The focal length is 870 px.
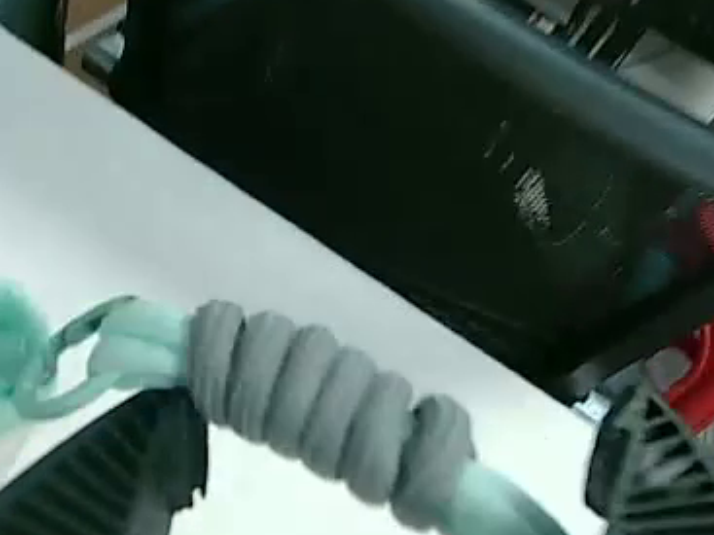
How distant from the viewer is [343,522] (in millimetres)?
412

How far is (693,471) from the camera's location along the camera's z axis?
110 mm

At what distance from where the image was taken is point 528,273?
0.598 m

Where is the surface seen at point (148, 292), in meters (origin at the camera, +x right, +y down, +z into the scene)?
(-0.108, 0.013, 0.449)

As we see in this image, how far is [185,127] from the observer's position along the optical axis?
25.13 inches

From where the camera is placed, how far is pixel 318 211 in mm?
641

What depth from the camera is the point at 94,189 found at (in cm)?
47.8

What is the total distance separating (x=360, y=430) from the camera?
115 mm

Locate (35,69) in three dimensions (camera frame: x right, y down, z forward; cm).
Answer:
(-19.5, -12.1, 51.9)

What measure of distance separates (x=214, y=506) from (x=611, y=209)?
29.0 centimetres

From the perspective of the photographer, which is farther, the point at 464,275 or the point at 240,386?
the point at 464,275

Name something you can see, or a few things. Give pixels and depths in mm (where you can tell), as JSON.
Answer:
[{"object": "short grey wound-cord grip", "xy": [312, 388]}, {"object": "teal strap", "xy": [497, 516], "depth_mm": 110}, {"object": "ring", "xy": [74, 355]}]

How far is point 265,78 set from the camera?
0.568 metres

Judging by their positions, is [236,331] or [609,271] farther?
[609,271]

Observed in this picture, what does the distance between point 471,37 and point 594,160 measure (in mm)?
122

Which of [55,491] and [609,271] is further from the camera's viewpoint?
[609,271]

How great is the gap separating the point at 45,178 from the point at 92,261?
0.199 feet

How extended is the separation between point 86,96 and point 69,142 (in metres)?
0.044
